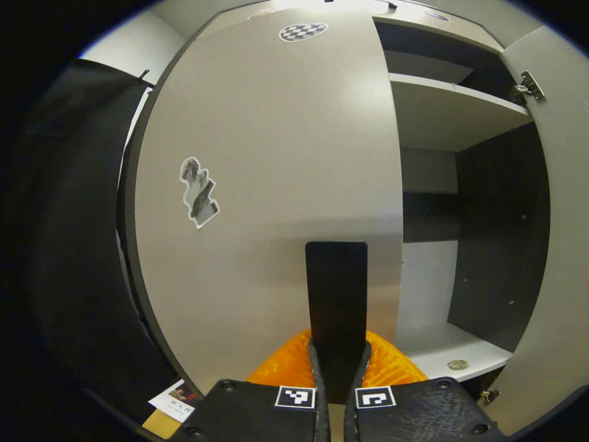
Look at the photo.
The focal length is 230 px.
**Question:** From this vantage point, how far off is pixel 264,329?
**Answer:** About 0.177m

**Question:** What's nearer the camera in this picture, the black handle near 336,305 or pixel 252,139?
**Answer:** The black handle near 336,305

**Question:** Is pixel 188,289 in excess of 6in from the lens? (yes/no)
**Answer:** Yes

